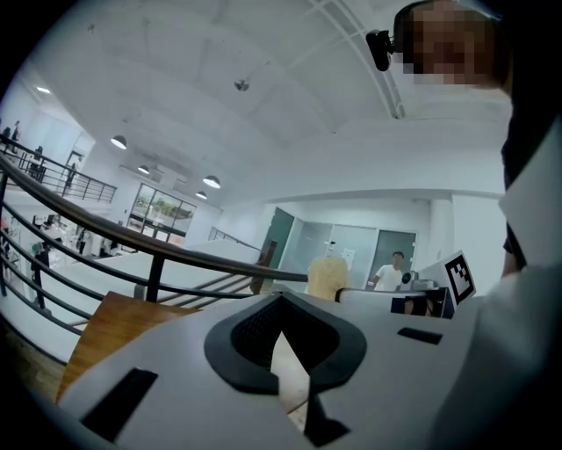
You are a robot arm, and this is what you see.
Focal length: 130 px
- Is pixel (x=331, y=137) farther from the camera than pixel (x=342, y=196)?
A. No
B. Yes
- B.
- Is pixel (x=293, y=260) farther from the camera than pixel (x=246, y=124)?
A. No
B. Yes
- B.
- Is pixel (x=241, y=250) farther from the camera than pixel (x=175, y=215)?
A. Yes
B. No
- B.
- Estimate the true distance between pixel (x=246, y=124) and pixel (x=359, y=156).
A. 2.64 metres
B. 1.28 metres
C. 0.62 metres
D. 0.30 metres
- A.
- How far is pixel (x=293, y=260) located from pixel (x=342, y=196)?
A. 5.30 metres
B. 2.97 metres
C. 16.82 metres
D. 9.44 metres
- B.
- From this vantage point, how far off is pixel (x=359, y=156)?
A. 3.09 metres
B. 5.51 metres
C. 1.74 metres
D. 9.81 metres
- C.
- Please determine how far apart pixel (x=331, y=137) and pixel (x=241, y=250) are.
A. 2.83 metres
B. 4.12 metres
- A.
